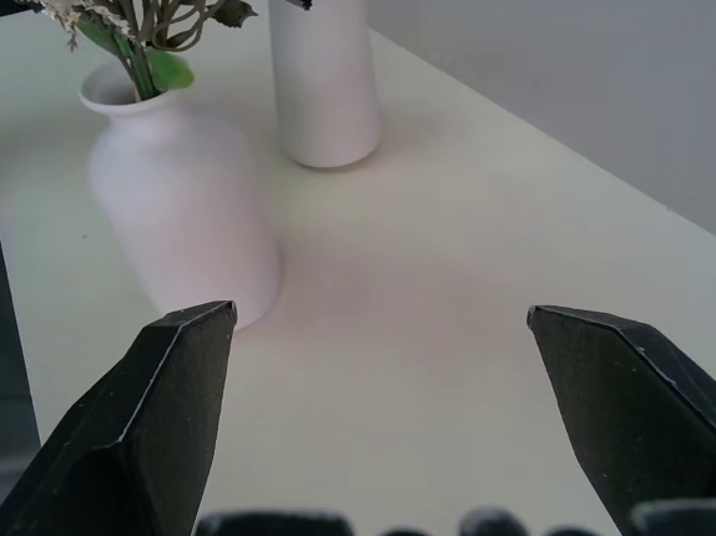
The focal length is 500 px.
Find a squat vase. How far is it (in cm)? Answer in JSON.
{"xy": [186, 196], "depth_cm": 21.1}
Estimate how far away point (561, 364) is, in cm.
9.1
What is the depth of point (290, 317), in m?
0.29
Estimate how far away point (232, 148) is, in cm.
22.9
